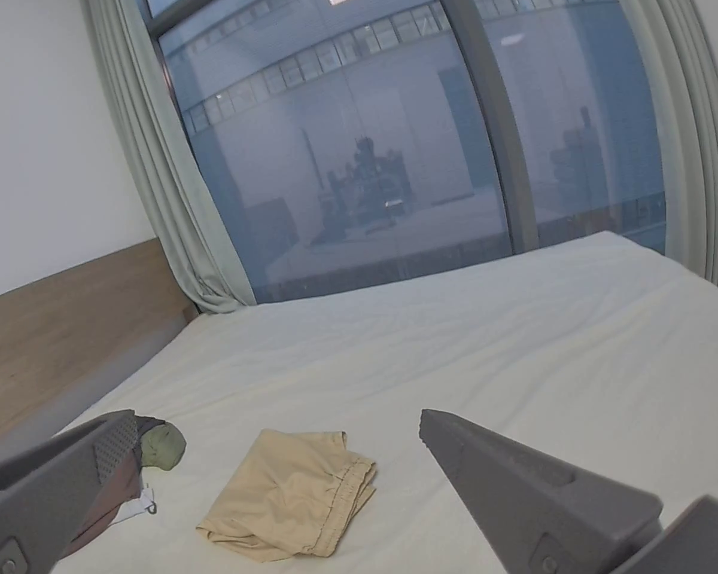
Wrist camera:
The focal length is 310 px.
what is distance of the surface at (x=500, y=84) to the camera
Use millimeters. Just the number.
1033

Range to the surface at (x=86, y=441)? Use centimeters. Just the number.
5

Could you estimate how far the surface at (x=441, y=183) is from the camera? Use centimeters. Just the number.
133

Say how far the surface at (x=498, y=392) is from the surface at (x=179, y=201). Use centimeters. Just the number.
143

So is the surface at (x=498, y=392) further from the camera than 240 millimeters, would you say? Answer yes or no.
Yes.

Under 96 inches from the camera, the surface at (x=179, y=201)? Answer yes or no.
Yes.

